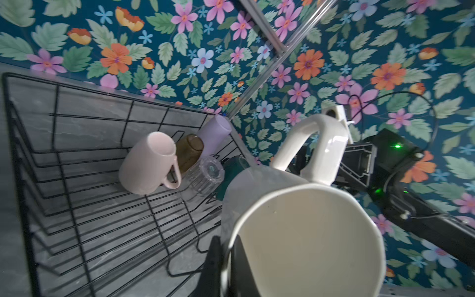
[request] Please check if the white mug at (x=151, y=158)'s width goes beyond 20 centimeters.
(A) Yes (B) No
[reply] B
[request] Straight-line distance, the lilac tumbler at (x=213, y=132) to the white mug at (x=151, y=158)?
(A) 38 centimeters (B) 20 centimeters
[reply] B
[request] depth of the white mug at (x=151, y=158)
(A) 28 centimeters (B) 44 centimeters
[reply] A
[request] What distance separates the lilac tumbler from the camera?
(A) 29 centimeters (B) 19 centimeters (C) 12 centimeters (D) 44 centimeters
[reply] D
